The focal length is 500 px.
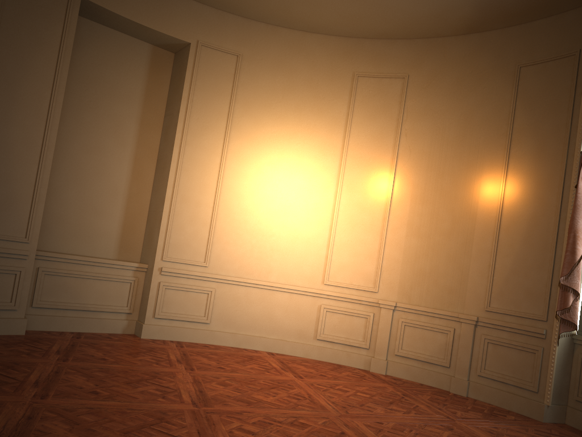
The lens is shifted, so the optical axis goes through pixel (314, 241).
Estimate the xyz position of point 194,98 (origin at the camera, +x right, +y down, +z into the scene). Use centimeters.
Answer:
(-152, -182, 639)

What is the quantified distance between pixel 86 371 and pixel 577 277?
4562mm

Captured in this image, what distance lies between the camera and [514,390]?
17.1 feet

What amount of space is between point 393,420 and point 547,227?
2.60 m

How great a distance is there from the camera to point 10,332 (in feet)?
17.2

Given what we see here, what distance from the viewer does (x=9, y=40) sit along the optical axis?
16.4ft

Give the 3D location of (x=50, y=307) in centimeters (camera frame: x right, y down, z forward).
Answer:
(-300, 75, 574)

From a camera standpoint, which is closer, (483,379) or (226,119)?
(483,379)

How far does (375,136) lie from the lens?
21.5 ft

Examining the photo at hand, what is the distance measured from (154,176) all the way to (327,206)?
2328mm

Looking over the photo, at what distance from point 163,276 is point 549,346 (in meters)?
4.43

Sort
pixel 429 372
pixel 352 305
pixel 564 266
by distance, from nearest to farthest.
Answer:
pixel 564 266, pixel 429 372, pixel 352 305

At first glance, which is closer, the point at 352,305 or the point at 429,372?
the point at 429,372

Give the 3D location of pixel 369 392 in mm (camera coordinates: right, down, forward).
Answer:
(556, 1513, 5054)

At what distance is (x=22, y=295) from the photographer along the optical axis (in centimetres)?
533

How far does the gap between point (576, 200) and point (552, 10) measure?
7.06 feet

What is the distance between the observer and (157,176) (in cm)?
659

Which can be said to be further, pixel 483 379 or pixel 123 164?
pixel 123 164

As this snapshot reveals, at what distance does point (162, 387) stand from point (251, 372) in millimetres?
1196

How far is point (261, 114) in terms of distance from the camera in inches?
262

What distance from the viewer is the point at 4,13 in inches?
194

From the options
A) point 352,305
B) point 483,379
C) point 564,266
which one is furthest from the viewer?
point 352,305

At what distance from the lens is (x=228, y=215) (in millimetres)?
6527
